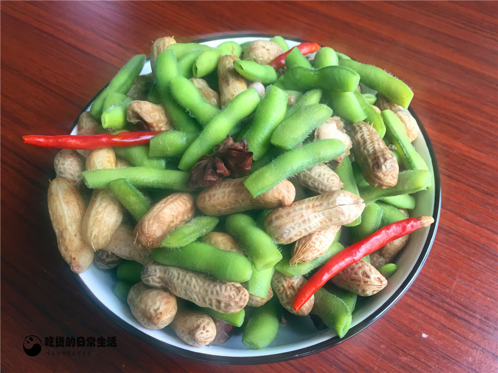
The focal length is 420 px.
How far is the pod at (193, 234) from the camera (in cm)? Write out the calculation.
Endpoints: (162, 247), (215, 217)
Real size ≈ 2.5 cm
Size in the image = √((215 - 162)² + (247 - 217)²) = 61 px
Depth = focal length × real size / size in the image = 420 × 2.5 / 61 = 17.2 cm
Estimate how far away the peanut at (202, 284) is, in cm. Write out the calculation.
Endpoints: (140, 275), (247, 302)
Real size ≈ 4.6 cm
Size in the image = √((247 - 140)² + (302 - 275)²) = 110 px
Depth = focal length × real size / size in the image = 420 × 4.6 / 110 = 17.6 cm
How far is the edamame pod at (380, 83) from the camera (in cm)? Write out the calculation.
Endpoints: (342, 58), (410, 102)
Real size ≈ 4.4 cm
Size in the image = √((410 - 342)² + (102 - 58)²) = 81 px
Depth = focal length × real size / size in the image = 420 × 4.4 / 81 = 22.8 cm
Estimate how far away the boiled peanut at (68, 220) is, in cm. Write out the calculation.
Endpoints: (60, 178), (79, 273)
Real size ≈ 4.2 cm
Size in the image = √((79 - 60)² + (273 - 178)²) = 97 px
Depth = focal length × real size / size in the image = 420 × 4.2 / 97 = 18.2 cm
